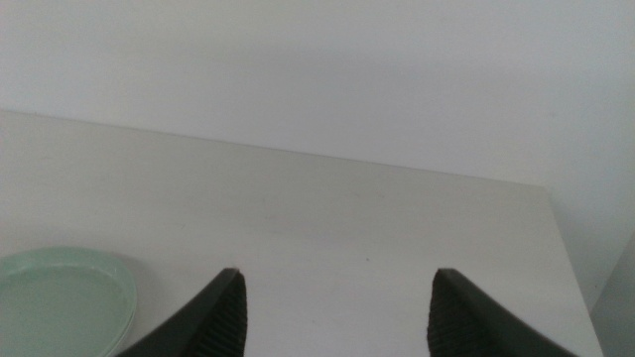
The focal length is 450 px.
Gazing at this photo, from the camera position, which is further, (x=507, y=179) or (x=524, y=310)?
(x=507, y=179)

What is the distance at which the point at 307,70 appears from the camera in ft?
2.087

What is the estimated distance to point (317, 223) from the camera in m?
0.561

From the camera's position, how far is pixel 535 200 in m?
0.628

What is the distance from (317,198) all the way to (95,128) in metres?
0.405

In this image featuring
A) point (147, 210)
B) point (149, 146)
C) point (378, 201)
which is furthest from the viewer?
point (149, 146)

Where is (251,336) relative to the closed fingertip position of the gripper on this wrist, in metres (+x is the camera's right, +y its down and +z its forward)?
(-0.062, 0.112, 0.297)

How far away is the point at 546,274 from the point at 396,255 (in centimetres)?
16.7

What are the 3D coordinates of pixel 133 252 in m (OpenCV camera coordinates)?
(-0.199, 0.080, 0.504)

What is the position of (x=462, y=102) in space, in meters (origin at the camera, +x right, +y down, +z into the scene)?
(0.207, -0.107, 0.613)

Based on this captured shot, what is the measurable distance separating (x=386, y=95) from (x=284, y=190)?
0.196m

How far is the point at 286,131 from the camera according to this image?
69.5cm

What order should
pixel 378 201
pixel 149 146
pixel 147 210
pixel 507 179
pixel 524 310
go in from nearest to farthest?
1. pixel 524 310
2. pixel 147 210
3. pixel 378 201
4. pixel 507 179
5. pixel 149 146

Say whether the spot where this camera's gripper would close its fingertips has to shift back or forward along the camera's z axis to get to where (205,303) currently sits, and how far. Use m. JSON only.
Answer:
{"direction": "back", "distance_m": 0.025}

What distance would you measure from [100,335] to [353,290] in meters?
0.244

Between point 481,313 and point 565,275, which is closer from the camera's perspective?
point 481,313

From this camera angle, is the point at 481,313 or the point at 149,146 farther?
the point at 149,146

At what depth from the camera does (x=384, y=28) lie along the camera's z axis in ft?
1.923

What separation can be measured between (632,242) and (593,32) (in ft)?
1.054

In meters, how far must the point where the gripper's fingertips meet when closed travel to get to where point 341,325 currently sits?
0.331

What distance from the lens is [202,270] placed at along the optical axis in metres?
0.485

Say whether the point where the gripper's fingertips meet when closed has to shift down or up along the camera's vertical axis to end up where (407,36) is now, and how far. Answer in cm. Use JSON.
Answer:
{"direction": "up", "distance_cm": 22.0}

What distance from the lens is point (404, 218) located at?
579 millimetres

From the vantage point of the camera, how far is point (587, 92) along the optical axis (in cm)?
57.2

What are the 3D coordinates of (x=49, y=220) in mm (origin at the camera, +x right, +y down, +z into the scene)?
(-315, 48, 542)

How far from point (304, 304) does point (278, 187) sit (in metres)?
0.210

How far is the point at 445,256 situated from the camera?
521 millimetres
